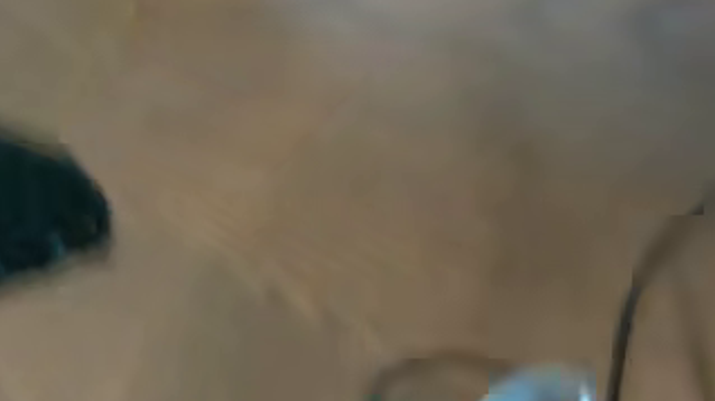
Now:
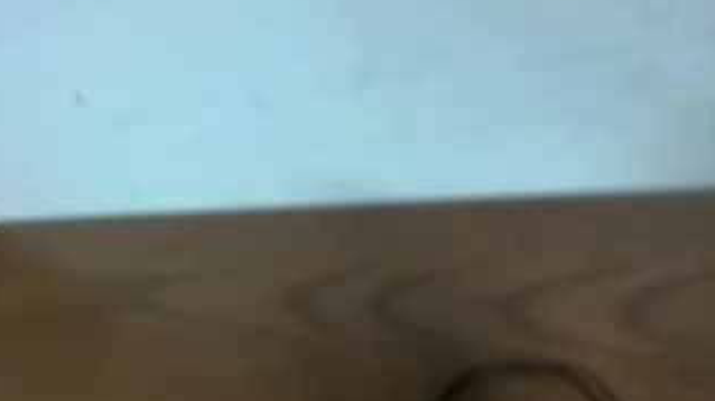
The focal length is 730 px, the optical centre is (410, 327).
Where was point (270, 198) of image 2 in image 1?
out of view
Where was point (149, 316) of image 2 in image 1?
[345, 20]
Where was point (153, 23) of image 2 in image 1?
out of view
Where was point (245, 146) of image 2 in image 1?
out of view
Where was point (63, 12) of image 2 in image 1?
out of view
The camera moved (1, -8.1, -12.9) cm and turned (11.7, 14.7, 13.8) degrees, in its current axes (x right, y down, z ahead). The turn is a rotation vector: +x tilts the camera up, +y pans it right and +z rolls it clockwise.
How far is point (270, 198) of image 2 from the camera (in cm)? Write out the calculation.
Match in image 1: out of view, so can't triangulate
Depth by eye ≈ 70.5 cm
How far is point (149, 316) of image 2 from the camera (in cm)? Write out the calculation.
Match in image 1: (345, 20)
Lens distortion: small
Corrected for the turn = (345, 20) rotated by (-11.7, -14.7, -13.8) degrees = (103, 215)
Parallax in y = 215 − 316 = -101 px
Pixels from centre = 215 − 327 = -112 px
Depth = (focal length × move down − pixels from centre × move ahead) ÷ parallax = (730 × (-8.1) − (-112) × (-12.9)) ÷ (-101) = (-5913 − 1444.8) ÷ (-101) = -7357.8 ÷ (-101) = 72.8 cm
